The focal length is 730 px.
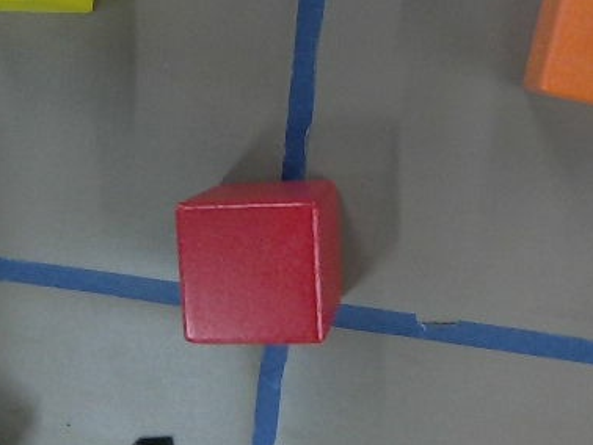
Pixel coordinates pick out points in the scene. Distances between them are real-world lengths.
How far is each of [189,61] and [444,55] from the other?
9.9 centimetres

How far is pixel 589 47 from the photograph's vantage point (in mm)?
212

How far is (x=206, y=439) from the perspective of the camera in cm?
31.3

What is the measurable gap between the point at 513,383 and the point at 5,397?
21.5 centimetres

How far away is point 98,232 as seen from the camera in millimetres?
305

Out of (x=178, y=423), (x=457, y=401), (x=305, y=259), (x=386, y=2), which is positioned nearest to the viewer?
(x=305, y=259)

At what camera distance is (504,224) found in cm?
27.4

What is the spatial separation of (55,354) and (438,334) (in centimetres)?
16.1

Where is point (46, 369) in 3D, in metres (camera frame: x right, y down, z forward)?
(-0.106, 0.062, 0.320)

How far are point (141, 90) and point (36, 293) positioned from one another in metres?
0.098

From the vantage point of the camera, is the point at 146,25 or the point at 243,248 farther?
the point at 146,25

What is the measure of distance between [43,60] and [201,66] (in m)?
0.066

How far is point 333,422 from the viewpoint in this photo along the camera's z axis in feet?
0.988

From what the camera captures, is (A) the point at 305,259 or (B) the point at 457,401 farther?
(B) the point at 457,401

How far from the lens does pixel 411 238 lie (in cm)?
28.2

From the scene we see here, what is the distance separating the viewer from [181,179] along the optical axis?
29.5 centimetres

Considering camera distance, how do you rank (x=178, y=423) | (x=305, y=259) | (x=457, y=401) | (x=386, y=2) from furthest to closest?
1. (x=178, y=423)
2. (x=457, y=401)
3. (x=386, y=2)
4. (x=305, y=259)

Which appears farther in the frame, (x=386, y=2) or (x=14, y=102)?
(x=14, y=102)

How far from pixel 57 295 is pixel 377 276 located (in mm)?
135

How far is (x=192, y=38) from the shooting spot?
283 millimetres

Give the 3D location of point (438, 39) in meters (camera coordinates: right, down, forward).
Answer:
(0.053, -0.068, 0.266)

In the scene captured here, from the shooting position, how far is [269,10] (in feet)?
0.905

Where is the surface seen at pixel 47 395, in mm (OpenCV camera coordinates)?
(-106, 74, 322)
